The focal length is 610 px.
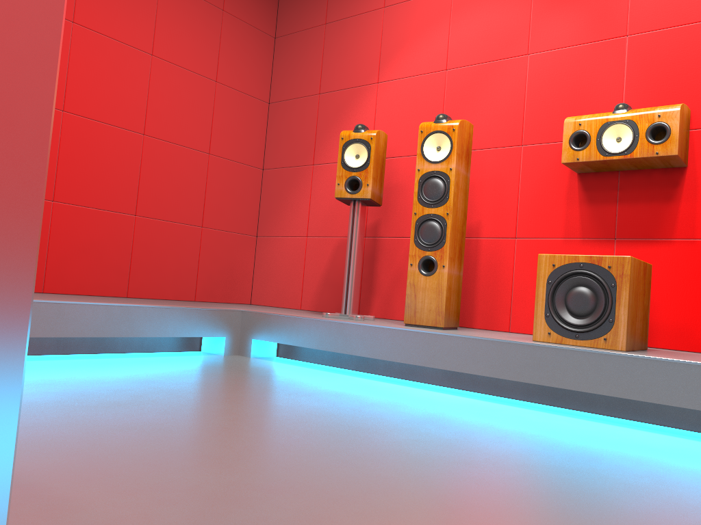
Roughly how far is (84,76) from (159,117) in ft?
1.66

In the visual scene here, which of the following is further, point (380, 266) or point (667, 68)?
point (380, 266)

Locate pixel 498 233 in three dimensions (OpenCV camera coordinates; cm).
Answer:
(80, -16, 328)

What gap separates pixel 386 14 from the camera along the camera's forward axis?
12.8 feet

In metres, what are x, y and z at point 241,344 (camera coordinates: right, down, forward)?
(-0.59, 0.45, 3.30)

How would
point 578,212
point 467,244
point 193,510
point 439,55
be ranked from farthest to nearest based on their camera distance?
point 439,55 > point 467,244 > point 578,212 > point 193,510

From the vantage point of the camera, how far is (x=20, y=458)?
119 cm

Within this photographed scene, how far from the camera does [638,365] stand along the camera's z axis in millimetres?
2068

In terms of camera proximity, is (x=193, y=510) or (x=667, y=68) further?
(x=667, y=68)

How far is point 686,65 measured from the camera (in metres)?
2.79

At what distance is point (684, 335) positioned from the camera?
2.69 meters

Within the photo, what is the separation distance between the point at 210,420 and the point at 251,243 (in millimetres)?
2830

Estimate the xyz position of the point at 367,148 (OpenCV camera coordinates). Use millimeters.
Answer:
(89, -604, 3220)

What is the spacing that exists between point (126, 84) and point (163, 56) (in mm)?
345

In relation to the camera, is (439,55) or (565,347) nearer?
(565,347)

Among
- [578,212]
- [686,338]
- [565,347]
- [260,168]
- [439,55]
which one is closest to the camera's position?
[565,347]

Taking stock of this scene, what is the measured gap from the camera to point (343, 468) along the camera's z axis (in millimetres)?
1309

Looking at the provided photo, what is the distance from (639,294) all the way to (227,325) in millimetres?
1995

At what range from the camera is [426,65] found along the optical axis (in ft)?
12.1

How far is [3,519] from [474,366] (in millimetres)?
2377

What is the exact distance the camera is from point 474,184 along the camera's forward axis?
11.2ft

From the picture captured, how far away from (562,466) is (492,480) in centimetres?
27

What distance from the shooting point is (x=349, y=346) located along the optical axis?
284 centimetres
